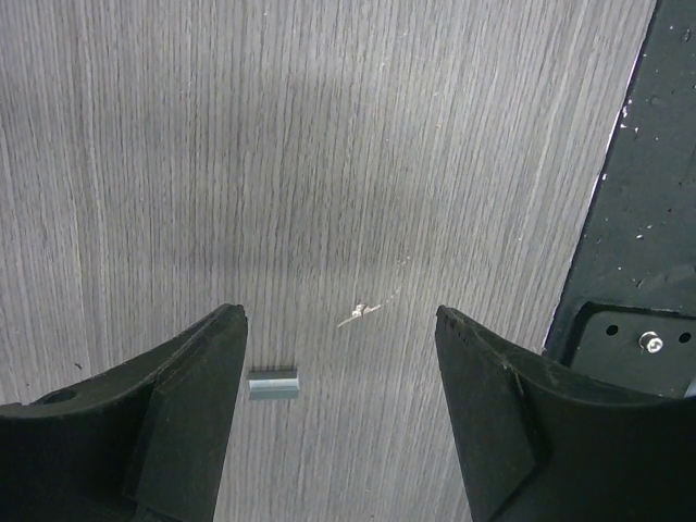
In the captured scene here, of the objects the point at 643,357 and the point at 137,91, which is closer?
the point at 137,91

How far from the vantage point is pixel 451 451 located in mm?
243

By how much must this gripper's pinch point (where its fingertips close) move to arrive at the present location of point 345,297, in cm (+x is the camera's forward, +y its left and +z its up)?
(5.8, -0.2, 0.2)

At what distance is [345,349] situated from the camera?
21.7 cm

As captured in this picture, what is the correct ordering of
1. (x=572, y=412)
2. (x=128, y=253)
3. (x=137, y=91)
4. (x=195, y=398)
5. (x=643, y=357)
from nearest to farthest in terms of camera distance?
(x=572, y=412)
(x=195, y=398)
(x=137, y=91)
(x=128, y=253)
(x=643, y=357)

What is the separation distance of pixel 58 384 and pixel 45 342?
0.024 metres

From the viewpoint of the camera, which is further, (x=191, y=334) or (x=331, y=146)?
(x=331, y=146)

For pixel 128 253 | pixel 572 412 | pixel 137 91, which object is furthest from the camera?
pixel 128 253

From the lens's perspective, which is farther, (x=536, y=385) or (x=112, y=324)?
(x=112, y=324)

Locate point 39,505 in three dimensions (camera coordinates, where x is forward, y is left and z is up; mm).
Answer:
(54, 39, -31)

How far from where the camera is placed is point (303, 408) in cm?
22.7

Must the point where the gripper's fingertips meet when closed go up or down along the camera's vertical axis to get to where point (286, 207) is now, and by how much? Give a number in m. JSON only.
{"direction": "up", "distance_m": 0.043}

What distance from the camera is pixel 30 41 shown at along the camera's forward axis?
6.44 inches

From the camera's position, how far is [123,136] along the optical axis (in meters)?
0.177

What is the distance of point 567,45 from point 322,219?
0.413ft

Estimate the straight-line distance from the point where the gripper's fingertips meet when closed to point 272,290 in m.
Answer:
0.064

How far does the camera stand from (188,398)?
0.094 m

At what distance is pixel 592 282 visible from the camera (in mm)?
212

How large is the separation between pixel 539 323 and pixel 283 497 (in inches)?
6.89

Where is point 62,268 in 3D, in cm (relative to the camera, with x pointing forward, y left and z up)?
(19.4, 13.2, -0.2)

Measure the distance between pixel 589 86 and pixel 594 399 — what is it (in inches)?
6.45

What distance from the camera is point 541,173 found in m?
0.193

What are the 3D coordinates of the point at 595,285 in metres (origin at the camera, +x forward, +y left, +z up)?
(0.213, -0.124, -0.011)

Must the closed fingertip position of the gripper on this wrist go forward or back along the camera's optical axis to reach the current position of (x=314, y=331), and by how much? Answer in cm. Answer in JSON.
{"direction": "forward", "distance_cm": 6.3}

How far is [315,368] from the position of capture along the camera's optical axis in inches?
8.63

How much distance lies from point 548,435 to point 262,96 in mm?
159

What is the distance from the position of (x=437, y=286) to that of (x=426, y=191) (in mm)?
47
